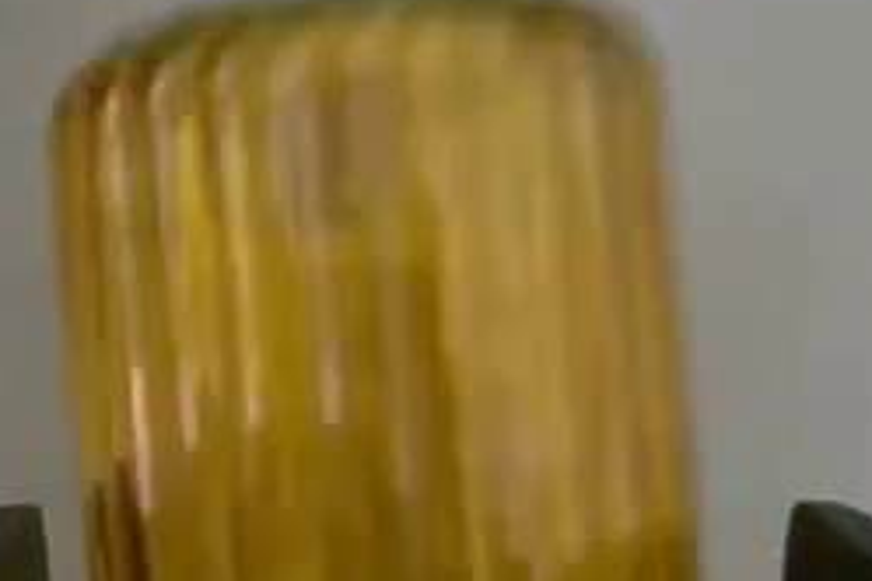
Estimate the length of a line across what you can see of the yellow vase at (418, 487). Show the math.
True size ≈ 5.1 cm
Edge pixels: (90, 517), (690, 464)
Size in the image = sqrt((690 - 90)^2 + (517 - 464)^2) = 602 px
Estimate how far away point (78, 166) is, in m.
0.098
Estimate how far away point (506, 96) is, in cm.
8.7
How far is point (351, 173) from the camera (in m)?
0.087
